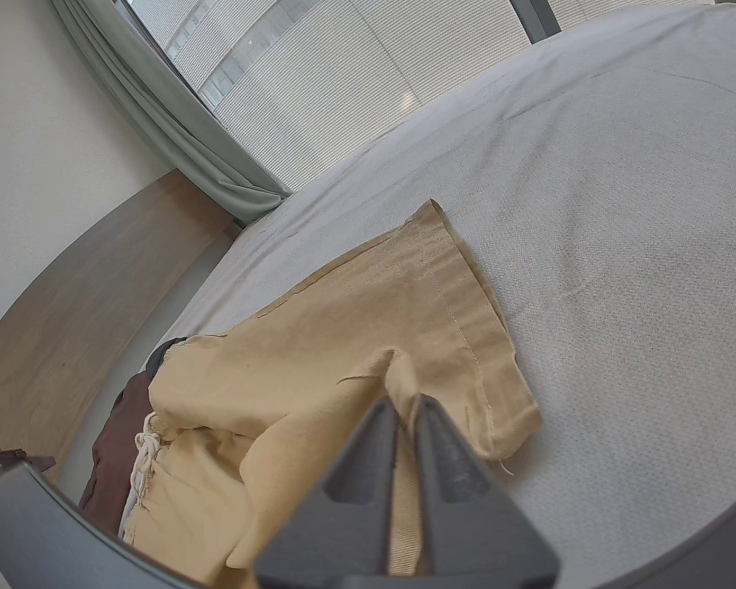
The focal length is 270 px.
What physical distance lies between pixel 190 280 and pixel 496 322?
1243mm

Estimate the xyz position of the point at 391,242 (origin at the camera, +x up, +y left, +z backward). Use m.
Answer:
(0.048, -0.021, -0.252)

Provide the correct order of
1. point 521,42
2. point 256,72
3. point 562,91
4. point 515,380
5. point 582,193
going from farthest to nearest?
point 256,72
point 521,42
point 562,91
point 582,193
point 515,380

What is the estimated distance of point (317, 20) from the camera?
2.407 feet

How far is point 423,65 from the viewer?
2.632 ft

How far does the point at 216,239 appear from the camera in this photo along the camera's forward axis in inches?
47.91

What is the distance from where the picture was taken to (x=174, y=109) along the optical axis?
88.5 centimetres

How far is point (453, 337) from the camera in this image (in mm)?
123

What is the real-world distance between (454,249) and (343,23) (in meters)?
1.131

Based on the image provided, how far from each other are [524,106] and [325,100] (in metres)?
0.939

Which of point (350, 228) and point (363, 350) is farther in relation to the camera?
point (350, 228)

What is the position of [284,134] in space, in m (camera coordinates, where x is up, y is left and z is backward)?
(0.692, 0.388, -1.079)

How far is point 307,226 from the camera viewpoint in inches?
21.95

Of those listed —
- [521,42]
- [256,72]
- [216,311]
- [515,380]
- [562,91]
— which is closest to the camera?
[515,380]

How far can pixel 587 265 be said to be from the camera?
115mm

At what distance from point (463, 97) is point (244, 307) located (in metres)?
0.688

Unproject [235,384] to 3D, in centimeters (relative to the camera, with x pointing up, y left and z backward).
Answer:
(-8.1, 11.8, -23.4)

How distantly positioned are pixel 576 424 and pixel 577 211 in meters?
0.129

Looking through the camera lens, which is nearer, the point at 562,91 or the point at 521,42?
the point at 562,91

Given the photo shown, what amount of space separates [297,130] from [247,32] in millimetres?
492

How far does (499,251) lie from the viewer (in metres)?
0.166

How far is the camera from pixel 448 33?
702 millimetres

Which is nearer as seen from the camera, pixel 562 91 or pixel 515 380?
pixel 515 380
